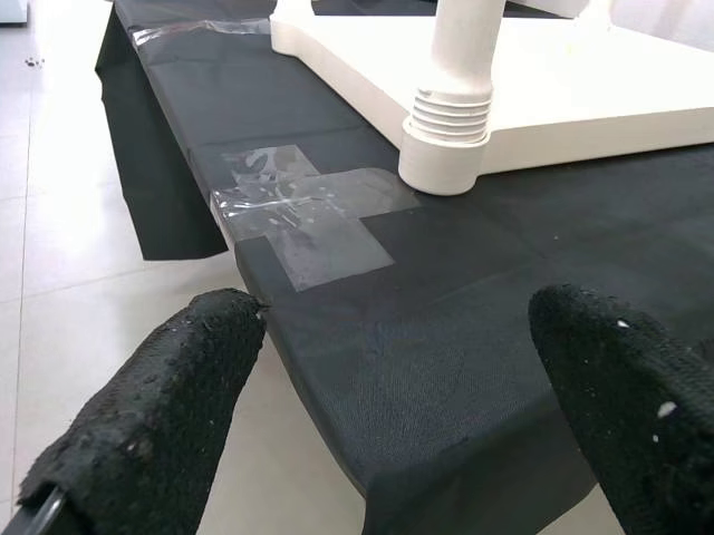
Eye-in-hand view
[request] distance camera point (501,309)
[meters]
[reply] 0.218 meters
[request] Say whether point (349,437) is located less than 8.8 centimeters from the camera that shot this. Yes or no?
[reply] No
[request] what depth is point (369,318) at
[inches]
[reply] 8.0 inches
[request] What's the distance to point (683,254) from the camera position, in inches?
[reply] 10.5 inches
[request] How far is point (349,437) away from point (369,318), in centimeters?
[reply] 5.8 centimeters
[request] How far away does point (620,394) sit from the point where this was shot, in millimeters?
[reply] 72 millimeters
